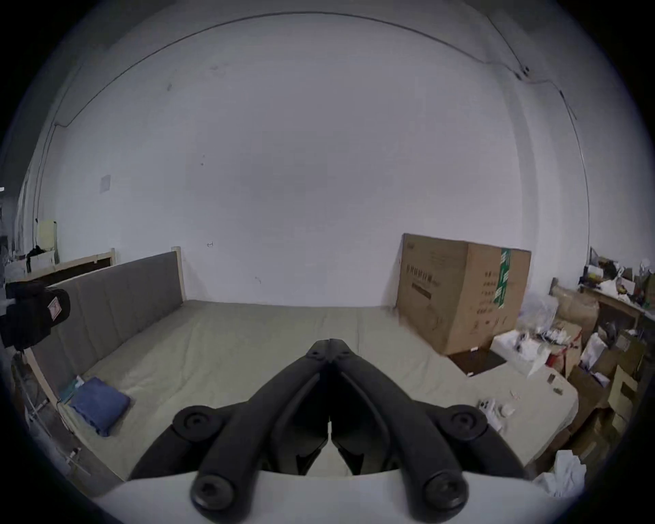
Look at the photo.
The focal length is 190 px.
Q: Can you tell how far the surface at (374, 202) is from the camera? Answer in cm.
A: about 112.6cm
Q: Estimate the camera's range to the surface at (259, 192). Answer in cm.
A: about 106.7cm
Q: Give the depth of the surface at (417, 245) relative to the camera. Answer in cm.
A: about 100.7cm
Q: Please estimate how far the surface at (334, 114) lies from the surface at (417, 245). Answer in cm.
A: about 95.9cm
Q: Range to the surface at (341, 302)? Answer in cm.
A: about 122.8cm
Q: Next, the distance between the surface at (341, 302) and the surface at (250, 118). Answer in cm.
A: about 134.6cm
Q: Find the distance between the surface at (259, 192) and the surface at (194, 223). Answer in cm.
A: about 49.0cm
